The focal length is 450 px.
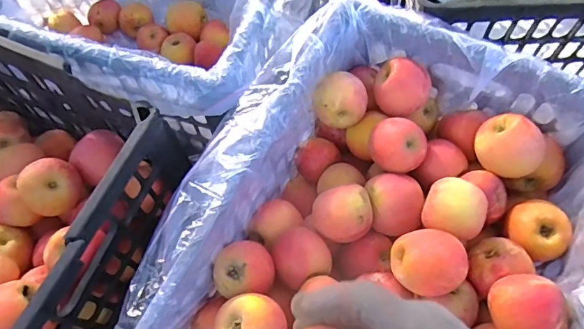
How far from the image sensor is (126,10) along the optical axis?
0.82m

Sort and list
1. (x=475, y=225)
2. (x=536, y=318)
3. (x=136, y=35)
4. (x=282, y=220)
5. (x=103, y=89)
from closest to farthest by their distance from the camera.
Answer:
(x=536, y=318) < (x=475, y=225) < (x=282, y=220) < (x=103, y=89) < (x=136, y=35)

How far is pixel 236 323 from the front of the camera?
399 millimetres

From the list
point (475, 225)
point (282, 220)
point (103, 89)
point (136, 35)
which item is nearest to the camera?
point (475, 225)

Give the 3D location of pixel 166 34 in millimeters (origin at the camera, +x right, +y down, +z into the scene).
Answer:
(-225, -233, 807)

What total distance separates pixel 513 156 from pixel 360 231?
178 mm

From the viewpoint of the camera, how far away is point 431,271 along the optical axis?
0.40 metres

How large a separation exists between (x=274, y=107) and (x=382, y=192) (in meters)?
0.15

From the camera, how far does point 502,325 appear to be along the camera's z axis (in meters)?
0.39

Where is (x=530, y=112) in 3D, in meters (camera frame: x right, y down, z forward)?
(0.272, -0.060, 0.513)

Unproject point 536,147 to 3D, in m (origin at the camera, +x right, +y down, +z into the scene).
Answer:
(0.252, -0.018, 0.467)

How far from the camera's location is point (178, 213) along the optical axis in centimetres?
43.3

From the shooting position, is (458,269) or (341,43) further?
(341,43)

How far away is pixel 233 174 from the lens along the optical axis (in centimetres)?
43.0

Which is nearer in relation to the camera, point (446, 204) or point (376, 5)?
point (446, 204)

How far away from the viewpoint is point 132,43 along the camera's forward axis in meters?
0.82

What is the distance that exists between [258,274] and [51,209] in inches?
9.99

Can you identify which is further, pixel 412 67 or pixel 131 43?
pixel 131 43

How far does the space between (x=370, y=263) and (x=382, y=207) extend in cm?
6.1

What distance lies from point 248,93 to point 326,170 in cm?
13.9

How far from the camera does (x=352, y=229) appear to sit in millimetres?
460

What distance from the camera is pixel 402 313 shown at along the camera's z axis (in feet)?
0.82

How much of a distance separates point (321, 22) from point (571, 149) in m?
0.32
